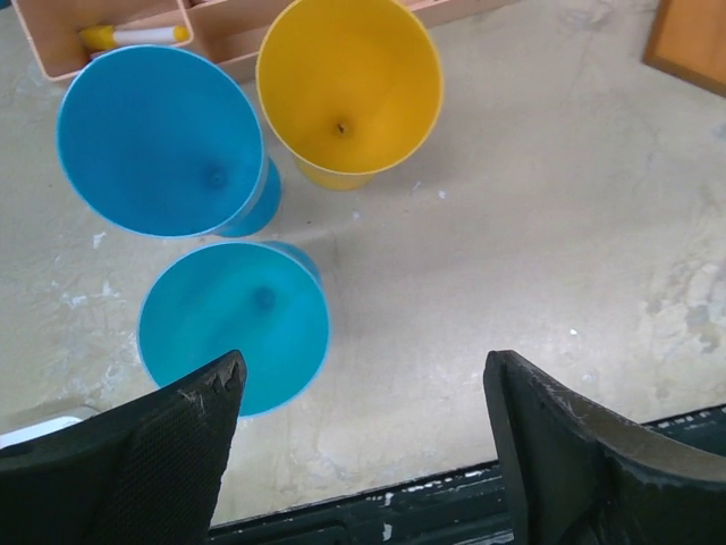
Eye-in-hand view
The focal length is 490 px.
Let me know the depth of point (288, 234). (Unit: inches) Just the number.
15.2
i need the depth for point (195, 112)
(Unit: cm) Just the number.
27.1
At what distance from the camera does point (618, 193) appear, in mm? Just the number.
403
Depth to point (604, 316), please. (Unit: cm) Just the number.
41.0
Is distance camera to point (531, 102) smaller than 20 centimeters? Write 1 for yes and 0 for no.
0
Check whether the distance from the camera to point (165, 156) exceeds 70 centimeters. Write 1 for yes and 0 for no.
0
